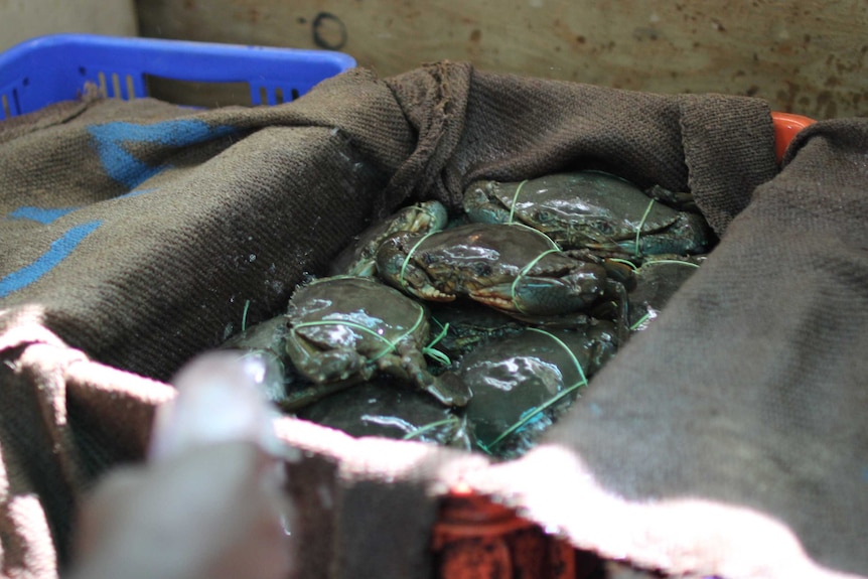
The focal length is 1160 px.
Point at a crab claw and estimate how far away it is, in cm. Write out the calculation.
Pixel: (406, 272)
Edge pixels: (378, 249), (452, 300)
Apparent span = sqrt((452 - 378)^2 + (300 - 249)^2) = 90 px
True span ≈ 6.1 cm
Depth = focal length * true span / apparent span = 1160 * 6.1 / 90 = 78.6 cm
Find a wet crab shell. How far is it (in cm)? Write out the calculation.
Pixel: (590, 213)
Edge pixels: (465, 191), (711, 234)
Apparent span = sqrt((711 - 465)^2 + (234 - 191)^2) = 250 px
True span ≈ 18.1 cm
Depth = focal length * true span / apparent span = 1160 * 18.1 / 250 = 84.0 cm
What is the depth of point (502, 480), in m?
0.543
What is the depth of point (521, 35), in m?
1.114
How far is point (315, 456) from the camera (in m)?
0.557
